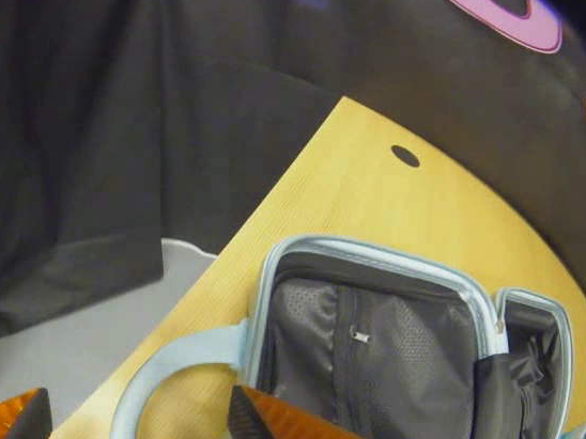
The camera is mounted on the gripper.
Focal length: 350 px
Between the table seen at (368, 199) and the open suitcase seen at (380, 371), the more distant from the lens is the table.
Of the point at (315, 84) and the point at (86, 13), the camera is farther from the point at (315, 84).
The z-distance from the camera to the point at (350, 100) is 0.613 m.
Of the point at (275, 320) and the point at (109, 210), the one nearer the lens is the point at (275, 320).
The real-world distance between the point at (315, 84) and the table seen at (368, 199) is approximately 0.342 m.
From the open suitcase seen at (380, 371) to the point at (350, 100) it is 0.545 m.
